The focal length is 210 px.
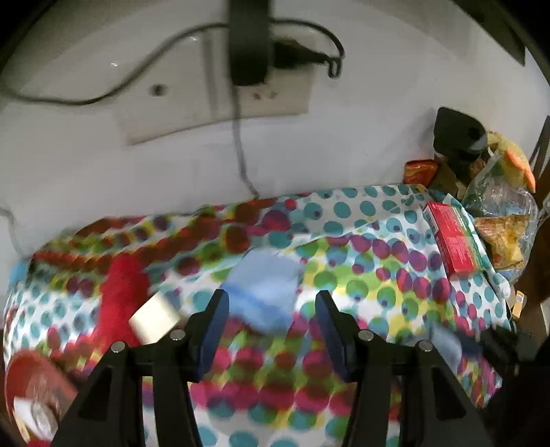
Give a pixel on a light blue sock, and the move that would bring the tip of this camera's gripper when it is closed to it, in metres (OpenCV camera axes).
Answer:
[261,292], offset (-0.007, 0.004, 0.014)

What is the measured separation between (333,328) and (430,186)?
0.345m

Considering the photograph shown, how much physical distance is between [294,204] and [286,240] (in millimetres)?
50

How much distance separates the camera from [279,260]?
0.508 feet

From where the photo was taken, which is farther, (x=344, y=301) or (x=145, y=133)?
(x=344, y=301)

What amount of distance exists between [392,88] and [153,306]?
0.283 meters

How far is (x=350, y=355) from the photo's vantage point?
0.062 m

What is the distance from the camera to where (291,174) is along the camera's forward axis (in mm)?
222

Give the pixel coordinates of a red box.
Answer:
[454,237]

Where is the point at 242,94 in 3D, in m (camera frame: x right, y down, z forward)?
(-0.022, -0.110, 0.135)

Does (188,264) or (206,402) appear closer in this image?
(206,402)

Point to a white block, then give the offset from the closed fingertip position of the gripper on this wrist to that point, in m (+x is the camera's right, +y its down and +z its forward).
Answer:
[155,320], offset (-0.069, 0.014, -0.026)

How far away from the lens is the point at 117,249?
0.203m

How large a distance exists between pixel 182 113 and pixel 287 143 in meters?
0.102

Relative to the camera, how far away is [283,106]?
0.154 metres

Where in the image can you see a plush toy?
(512, 155)

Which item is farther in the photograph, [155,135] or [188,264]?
[188,264]

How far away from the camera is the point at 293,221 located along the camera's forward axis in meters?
0.219

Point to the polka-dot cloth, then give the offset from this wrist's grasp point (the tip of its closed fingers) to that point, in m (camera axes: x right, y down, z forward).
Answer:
(361, 275), offset (0.087, 0.002, 0.058)

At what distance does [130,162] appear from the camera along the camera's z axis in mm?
154

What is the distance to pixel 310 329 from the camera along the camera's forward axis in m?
0.161

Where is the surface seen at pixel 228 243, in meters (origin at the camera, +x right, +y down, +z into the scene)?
(-0.043, 0.006, 0.207)
